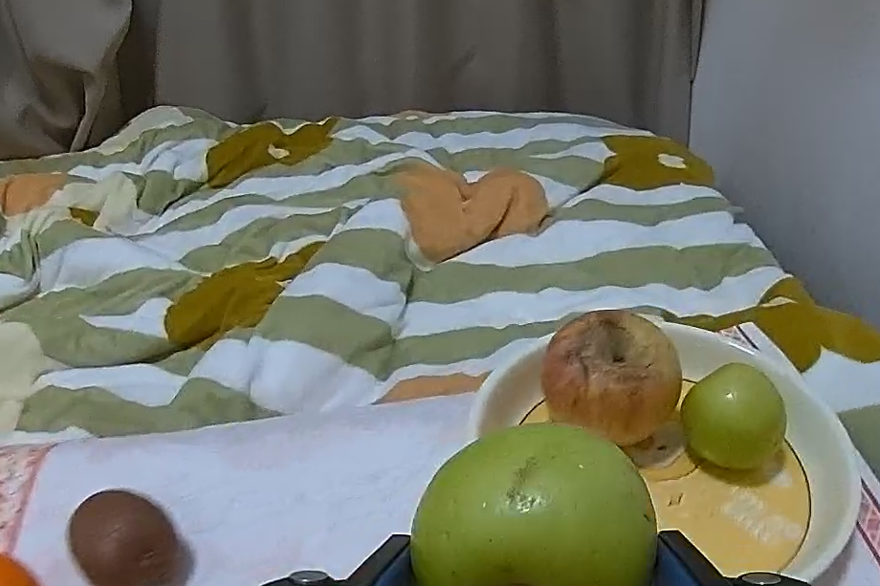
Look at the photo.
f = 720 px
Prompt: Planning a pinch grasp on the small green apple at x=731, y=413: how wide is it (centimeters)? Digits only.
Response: 5.5

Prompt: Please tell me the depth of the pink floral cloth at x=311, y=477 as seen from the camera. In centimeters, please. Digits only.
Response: 36.0

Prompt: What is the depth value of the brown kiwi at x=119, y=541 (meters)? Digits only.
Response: 0.275

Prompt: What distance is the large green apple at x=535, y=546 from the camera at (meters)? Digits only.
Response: 0.124

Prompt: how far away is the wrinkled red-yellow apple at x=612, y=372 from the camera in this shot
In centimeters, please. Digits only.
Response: 34.6

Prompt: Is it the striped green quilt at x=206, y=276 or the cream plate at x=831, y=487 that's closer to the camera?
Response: cream plate

